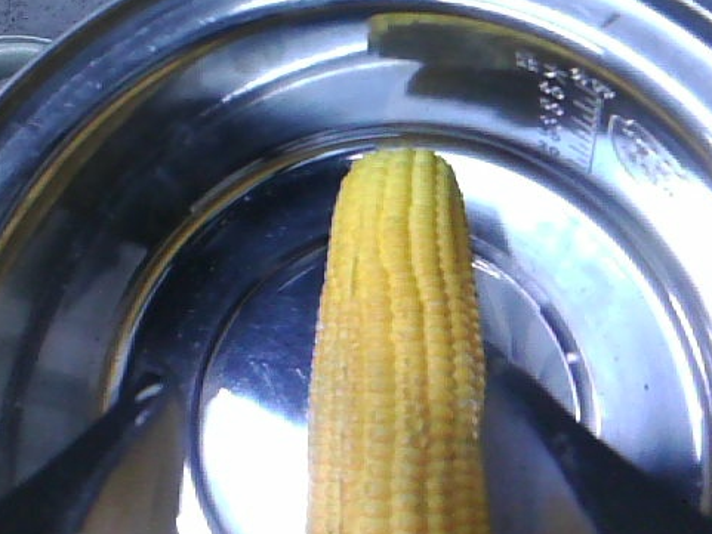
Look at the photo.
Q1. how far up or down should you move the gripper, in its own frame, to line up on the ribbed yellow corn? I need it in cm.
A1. Looking through the wrist camera, the vertical separation between the gripper's forward line and the ribbed yellow corn is 2.3 cm down.

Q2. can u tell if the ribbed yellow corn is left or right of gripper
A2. In this image, the ribbed yellow corn sits on the gripper's right.

